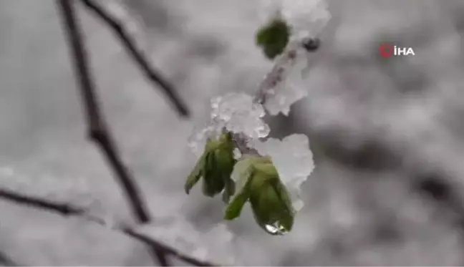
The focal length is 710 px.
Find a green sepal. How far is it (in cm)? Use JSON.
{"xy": [238, 200], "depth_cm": 13.6}
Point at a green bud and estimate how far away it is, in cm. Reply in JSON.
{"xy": [264, 198], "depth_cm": 13.6}
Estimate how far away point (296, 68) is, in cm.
17.9
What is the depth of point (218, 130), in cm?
15.1
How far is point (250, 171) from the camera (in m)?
0.14
